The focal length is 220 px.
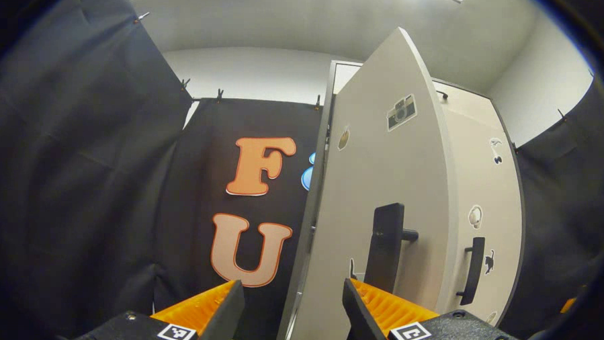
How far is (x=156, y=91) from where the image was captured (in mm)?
692

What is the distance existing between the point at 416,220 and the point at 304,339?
296 millimetres

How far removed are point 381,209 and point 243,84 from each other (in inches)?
65.35

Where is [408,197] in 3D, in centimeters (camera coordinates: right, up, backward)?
(10.2, -2.9, -18.6)

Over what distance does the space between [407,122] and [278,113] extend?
827 mm

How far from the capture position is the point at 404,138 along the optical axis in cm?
21.4

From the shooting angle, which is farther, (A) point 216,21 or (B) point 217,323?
(A) point 216,21

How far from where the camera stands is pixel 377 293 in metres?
0.107

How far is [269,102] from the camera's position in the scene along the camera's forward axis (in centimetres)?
100.4

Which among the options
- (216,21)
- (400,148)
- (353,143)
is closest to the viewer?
(400,148)

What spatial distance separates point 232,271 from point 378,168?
78.9cm

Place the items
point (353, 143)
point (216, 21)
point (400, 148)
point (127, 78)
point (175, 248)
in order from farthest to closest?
1. point (216, 21)
2. point (175, 248)
3. point (127, 78)
4. point (353, 143)
5. point (400, 148)

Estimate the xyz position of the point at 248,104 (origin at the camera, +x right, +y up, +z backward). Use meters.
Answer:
(-0.269, 0.378, -1.017)

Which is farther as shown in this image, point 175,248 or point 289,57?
point 289,57

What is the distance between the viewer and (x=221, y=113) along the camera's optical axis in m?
1.006

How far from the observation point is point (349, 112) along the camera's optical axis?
0.376 m

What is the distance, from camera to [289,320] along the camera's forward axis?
29.2cm

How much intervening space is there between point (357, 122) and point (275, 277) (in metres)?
0.733

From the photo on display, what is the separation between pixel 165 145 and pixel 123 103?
33.0cm

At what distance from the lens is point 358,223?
0.252m

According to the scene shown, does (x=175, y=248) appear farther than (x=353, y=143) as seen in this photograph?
Yes

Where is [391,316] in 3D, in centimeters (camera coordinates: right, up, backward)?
(4.7, -8.5, -7.9)

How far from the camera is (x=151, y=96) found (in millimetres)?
666
